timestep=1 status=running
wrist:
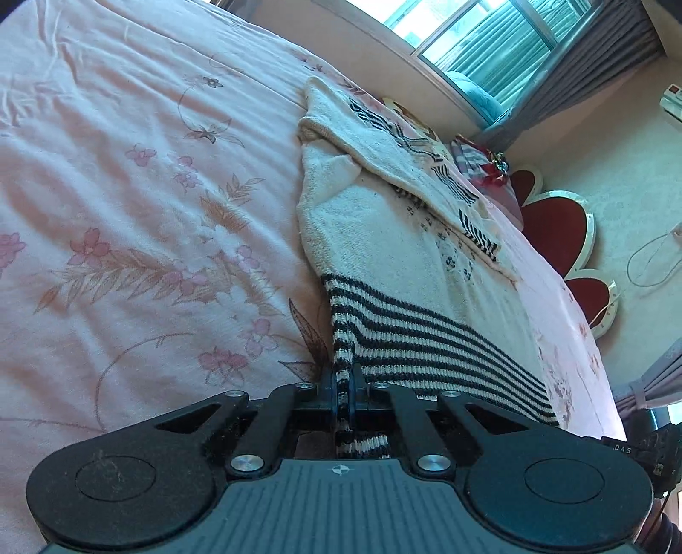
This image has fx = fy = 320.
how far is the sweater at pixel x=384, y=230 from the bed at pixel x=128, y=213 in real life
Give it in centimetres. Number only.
21.3
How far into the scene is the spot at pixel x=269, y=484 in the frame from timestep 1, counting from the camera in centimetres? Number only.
5.7
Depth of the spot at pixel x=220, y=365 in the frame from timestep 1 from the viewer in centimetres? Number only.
14.6
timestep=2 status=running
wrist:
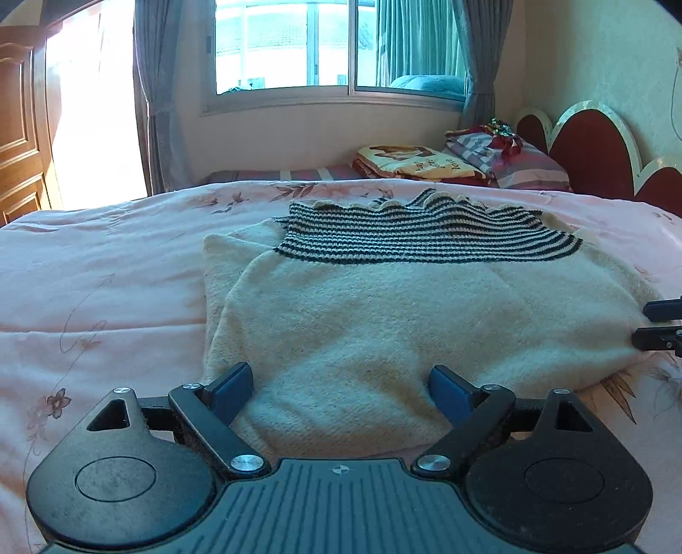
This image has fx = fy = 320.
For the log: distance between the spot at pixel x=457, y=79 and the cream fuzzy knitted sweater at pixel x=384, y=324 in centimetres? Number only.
249.4
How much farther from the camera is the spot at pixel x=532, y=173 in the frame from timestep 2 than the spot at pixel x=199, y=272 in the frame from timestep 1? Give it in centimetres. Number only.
103.6
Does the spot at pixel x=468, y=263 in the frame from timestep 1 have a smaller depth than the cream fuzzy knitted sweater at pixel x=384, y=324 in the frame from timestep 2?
no
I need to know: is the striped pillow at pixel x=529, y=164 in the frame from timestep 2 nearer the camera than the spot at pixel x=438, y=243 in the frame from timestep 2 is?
no
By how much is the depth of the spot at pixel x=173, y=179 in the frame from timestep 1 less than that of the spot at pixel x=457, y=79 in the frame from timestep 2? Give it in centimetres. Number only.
168.6
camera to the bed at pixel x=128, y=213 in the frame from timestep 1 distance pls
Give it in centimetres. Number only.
15.1
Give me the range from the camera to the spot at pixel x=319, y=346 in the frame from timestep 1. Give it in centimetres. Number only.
19.3
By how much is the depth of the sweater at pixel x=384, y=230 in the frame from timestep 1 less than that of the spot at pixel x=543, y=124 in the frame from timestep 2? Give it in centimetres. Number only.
119.9
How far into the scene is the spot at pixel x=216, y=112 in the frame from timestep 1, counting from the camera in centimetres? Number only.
23.7
